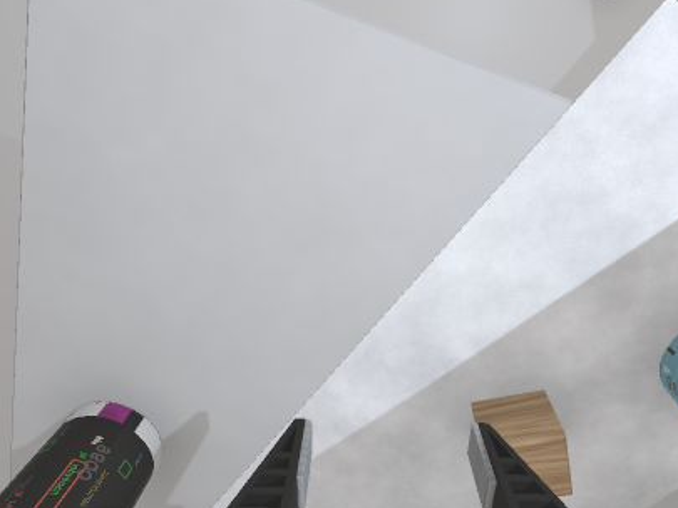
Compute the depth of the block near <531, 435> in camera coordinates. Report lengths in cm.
The range from the camera to the block near <531, 435> is 28.7 cm.
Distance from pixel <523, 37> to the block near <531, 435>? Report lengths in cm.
Taking depth into account, the block near <531, 435> and pixel <523, 37> are 97.8 cm apart.
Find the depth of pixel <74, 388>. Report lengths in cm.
In camera coordinates, pixel <74, 388> has a depth of 36.0 cm.
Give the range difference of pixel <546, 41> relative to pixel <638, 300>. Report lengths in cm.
The depth offset of pixel <546, 41> relative to pixel <638, 300> is 75.7 cm.
